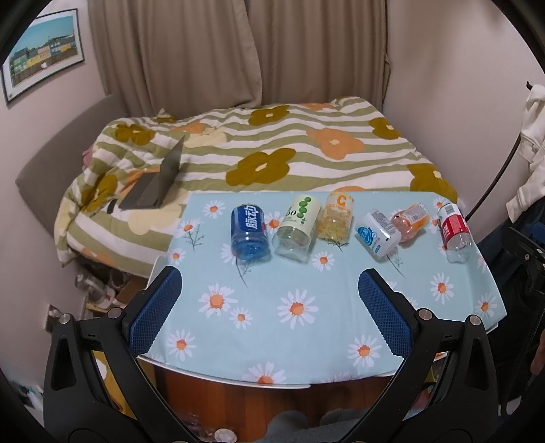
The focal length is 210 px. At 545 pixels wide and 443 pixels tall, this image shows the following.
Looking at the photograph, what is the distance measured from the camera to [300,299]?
0.319 m

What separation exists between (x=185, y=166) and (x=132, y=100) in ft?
3.364

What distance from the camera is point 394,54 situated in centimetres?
99.5

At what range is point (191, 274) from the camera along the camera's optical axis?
0.359 meters

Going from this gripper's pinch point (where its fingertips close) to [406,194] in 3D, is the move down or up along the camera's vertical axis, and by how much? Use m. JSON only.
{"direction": "up", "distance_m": 0.071}

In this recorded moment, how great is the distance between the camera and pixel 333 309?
0.300 metres

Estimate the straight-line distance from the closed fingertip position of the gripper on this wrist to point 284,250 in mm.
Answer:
252

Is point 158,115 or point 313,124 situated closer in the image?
point 313,124

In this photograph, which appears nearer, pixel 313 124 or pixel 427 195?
pixel 427 195

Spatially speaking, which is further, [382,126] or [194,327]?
[382,126]

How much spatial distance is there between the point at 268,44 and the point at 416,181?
1.282m

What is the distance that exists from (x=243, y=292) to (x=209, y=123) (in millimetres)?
1164

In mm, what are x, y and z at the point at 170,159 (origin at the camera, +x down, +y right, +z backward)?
(-197, -401, -757)

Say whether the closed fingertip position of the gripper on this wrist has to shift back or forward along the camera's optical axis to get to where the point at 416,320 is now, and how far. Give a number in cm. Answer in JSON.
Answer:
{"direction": "back", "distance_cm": 7.0}

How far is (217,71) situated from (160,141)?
0.677 meters

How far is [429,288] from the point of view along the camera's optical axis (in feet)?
0.955

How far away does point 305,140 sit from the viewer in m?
0.938

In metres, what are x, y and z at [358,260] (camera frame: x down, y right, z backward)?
(0.096, 0.161, -0.357)

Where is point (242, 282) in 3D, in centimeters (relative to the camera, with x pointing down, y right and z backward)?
(12.9, -4.9, -34.7)

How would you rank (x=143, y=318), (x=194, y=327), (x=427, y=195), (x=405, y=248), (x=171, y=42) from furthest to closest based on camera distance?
(x=171, y=42) > (x=427, y=195) > (x=405, y=248) > (x=194, y=327) > (x=143, y=318)

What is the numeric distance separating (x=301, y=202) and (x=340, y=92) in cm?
153.4

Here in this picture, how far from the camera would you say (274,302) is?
319mm

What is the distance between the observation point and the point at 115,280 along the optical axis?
2.851 ft

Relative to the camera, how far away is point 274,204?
0.469 metres

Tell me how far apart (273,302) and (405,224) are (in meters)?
0.278

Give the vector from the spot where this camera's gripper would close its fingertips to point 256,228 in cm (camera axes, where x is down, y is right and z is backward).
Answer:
(0.0, -2.5, -22.4)

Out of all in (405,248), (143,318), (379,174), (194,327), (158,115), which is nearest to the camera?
(143,318)
